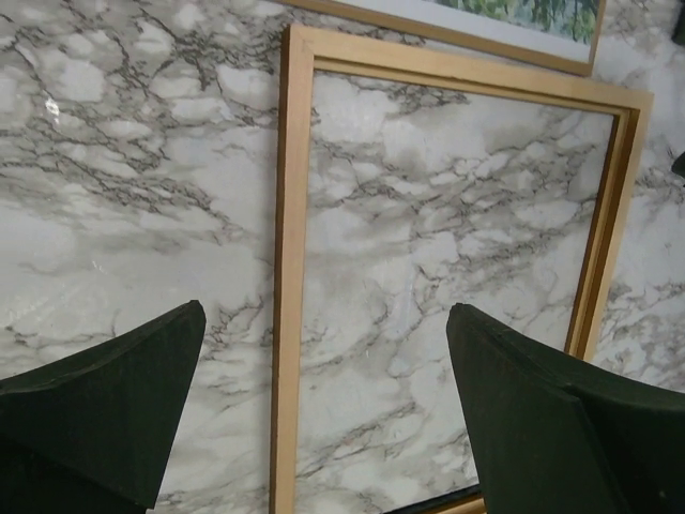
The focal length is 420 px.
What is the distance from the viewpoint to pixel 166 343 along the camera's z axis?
4.57 inches

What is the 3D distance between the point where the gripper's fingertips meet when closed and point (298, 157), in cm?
14.1

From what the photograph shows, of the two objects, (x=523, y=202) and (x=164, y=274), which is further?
(x=523, y=202)

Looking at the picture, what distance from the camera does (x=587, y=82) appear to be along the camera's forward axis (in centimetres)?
33.6

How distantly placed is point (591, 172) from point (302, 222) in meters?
0.291

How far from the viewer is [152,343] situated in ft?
0.354

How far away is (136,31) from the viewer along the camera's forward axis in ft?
0.743

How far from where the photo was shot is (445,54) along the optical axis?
0.922ft

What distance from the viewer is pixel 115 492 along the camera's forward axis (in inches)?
3.56

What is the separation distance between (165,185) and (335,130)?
0.116 meters

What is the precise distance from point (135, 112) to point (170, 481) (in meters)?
0.255

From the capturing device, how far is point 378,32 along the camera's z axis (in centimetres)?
27.8

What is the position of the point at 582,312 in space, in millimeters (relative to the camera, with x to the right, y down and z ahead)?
(244, 51, 427)

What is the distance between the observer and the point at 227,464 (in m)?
0.319

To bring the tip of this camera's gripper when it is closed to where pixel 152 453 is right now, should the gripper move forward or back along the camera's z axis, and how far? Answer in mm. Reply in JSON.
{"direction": "back", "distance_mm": 42}

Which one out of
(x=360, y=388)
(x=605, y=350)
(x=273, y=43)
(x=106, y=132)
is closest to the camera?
(x=106, y=132)

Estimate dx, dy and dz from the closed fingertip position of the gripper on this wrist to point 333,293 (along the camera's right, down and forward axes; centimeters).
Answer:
(-0.3, 0.5, 16.8)

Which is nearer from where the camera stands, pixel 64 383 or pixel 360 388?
pixel 64 383

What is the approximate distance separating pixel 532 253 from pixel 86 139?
1.179ft

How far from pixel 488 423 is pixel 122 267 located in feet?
0.755

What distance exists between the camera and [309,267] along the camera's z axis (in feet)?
0.995

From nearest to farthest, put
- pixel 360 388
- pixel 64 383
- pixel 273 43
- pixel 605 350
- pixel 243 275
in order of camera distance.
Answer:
pixel 64 383
pixel 273 43
pixel 243 275
pixel 360 388
pixel 605 350

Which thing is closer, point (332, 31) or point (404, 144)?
point (332, 31)

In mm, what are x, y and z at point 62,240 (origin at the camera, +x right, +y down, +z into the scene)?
(-162, -13, 238)

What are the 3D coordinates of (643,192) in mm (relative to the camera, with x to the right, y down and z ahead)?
(309, -72, 429)

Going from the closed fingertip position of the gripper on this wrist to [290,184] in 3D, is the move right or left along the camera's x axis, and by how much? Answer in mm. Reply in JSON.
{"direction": "left", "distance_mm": 28}

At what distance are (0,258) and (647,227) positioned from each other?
0.560m
